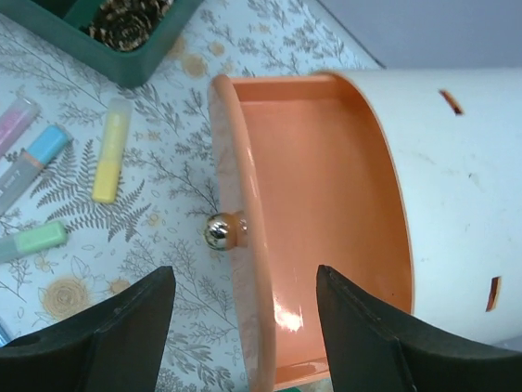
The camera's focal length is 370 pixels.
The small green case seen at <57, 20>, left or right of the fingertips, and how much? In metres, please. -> left by 0.173 meters
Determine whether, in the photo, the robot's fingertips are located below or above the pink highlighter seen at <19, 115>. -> below
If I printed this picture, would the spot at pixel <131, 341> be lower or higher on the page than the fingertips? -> lower
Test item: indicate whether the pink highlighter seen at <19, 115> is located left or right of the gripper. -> left
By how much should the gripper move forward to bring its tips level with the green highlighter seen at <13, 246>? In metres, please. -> ~0.132 meters
